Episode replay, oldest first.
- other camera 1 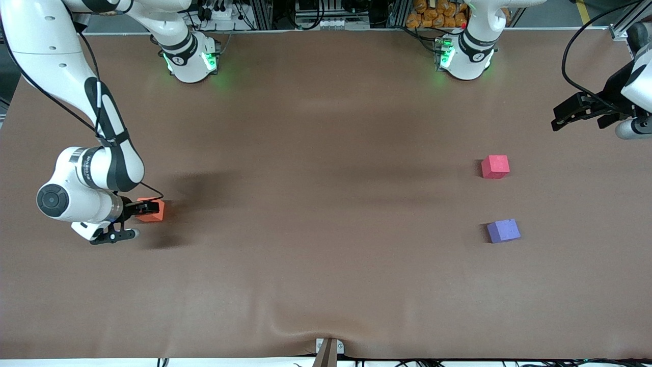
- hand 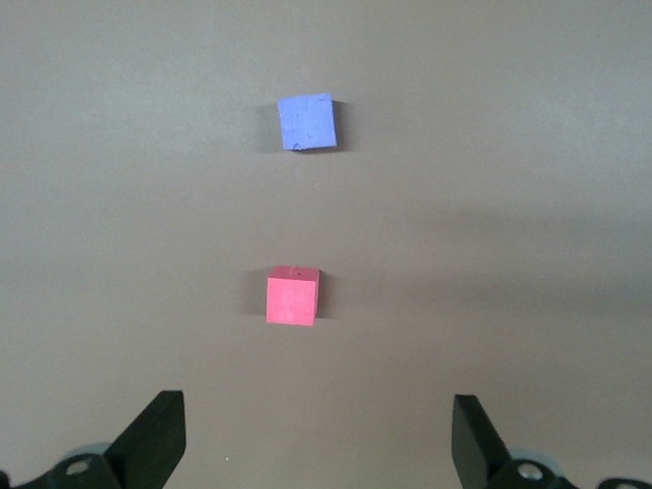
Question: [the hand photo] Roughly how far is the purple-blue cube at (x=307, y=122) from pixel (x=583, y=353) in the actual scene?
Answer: 49.4 cm

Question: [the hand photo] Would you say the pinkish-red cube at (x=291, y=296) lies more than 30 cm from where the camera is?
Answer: Yes

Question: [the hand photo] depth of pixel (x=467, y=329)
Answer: 62.5 cm

